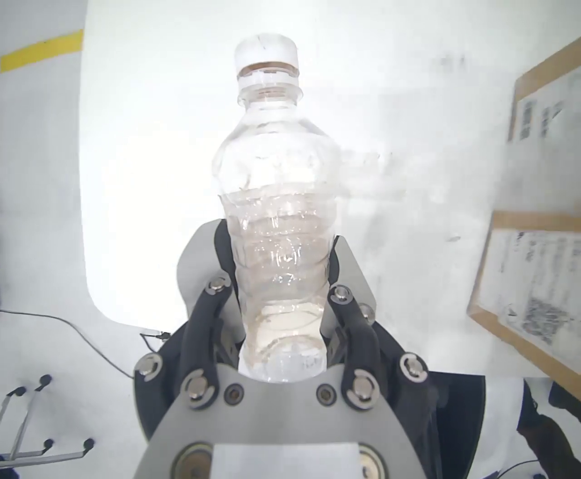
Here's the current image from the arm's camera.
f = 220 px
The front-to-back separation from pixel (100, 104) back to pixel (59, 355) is 0.887 metres.
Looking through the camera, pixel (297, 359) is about 0.116 metres away.
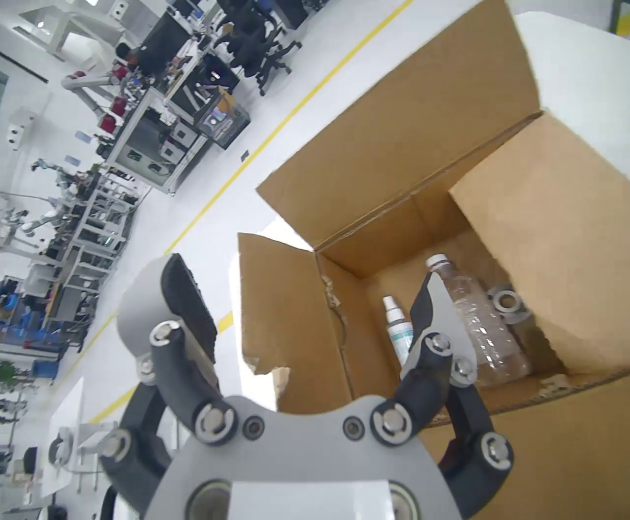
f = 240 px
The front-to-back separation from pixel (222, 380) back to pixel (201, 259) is 0.740 metres.
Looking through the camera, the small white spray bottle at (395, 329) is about 0.356 metres away.
